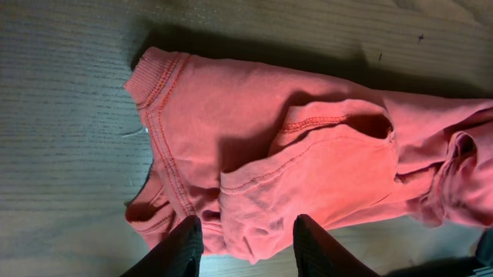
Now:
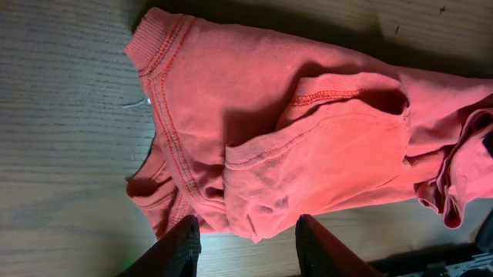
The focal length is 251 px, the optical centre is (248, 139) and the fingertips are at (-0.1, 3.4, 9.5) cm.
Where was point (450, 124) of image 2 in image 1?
[437, 142]
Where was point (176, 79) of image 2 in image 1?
[172, 111]
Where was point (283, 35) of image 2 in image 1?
[272, 67]
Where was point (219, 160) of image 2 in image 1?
[215, 184]
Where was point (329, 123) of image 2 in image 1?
[319, 147]
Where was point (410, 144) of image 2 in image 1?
[399, 163]
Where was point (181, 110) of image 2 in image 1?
[177, 138]
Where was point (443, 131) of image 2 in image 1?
[431, 150]
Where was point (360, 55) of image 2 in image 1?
[345, 82]
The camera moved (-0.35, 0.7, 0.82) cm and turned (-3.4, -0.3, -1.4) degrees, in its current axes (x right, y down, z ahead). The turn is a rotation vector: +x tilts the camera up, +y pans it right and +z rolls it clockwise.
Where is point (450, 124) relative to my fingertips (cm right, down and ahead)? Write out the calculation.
Same point in image 1: (437, 142)
Lens distortion: small
With the camera's turn undone = (437, 142) rotated by (3.4, 0.3, 1.4) degrees = (439, 132)
Shift in x = 439 − 450 = -11 px
Pixels from centre = 439 − 248 = 191 px
Depth = (focal length × move right − pixels from centre × move ahead) / shift = (251 × (-0.35) − 191 × 0.82) / (-11) = (-87.85 − 156.62) / (-11) = -244.47 / (-11) = 22.2 cm
Right of the camera ≈ 18.1 cm
Down from the camera ≈ -1.3 cm
From the fingertips = (right, down, depth) − fingertips = (18.1, -1.3, 22.2) − (-0.1, 3.4, 9.5) = (18.2, -4.7, 12.7) cm
Would the fingertips close on that exact spot? no
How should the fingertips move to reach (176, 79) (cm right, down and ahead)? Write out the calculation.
Same point in image 1: (172, 111)
Lens distortion: small
With the camera's turn undone = (172, 111) rotated by (3.4, 0.3, 1.4) degrees = (174, 94)
Shift in y = 94 − 79 = 15 px
Pixels from centre = 94 − 139 = -45 px
Depth = (focal length × move down − pixels from centre × move ahead) / shift = (251 × 0.7 − (-45) × 0.82) / 15 = (175.7 − (-36.9)) / 15 = 212.6 / 15 = 14.2 cm
Right of the camera = (x − centre x) × depth / focal length = (176 − 248) × 14.2 / 251 = -4.1 cm
Down from the camera = (y − centre y) × depth / focal length = (79 − 139) × 14.2 / 251 = -3.4 cm
From the fingertips = (right, down, depth) − fingertips = (-4.1, -3.4, 14.2) − (-0.1, 3.4, 9.5) = (-4.0, -6.8, 4.7) cm
Would the fingertips close on that exact spot? no
